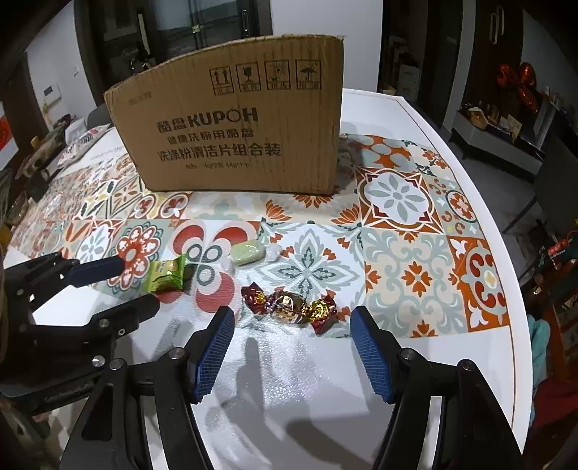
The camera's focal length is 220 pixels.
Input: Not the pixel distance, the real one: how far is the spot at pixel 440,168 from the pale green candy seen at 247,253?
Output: Roughly 0.282 metres in a straight line.
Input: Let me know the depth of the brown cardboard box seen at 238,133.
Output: I'd say 0.167 metres.
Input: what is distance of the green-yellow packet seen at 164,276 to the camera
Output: It's 0.161 metres away.
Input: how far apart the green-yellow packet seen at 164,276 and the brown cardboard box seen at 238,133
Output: Around 0.134 metres, point to point.
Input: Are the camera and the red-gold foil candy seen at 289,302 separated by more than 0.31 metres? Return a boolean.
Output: False
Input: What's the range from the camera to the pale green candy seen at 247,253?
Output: About 0.175 metres from the camera.
